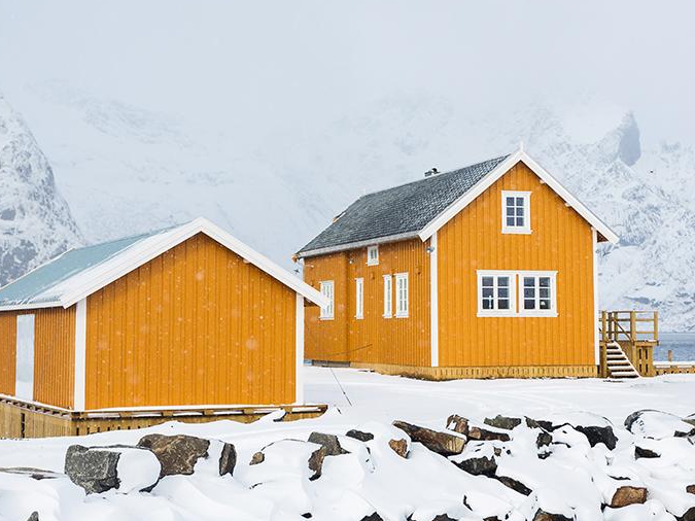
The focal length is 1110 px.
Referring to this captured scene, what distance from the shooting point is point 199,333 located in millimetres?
19882

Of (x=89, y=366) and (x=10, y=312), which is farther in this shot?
(x=10, y=312)

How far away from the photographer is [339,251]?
35.6 metres

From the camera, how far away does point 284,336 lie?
67.6ft

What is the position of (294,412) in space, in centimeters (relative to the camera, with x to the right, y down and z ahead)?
(-95, 274, 2003)

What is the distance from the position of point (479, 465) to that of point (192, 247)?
7.64 meters

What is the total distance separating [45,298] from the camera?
19691 millimetres

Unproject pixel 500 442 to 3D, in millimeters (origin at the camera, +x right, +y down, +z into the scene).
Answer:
(2148, 2545, 15486)

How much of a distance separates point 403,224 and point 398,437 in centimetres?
1703

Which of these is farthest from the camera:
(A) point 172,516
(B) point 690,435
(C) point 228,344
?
(C) point 228,344

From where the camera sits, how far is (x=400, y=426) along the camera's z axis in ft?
49.7

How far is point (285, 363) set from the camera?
67.5ft

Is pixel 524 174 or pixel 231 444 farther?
pixel 524 174

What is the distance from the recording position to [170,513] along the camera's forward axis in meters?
11.6

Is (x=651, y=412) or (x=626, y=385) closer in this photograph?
(x=651, y=412)

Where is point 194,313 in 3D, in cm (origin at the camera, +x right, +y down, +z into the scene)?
(-274, 95, 1985)

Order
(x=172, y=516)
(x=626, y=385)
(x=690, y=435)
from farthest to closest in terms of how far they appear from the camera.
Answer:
(x=626, y=385) → (x=690, y=435) → (x=172, y=516)

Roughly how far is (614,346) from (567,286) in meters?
3.10

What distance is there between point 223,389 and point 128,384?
1.75 meters

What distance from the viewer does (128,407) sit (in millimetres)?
19212

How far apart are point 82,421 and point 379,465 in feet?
22.6

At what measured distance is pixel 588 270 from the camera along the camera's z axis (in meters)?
30.5

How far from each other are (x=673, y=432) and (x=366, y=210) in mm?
21120
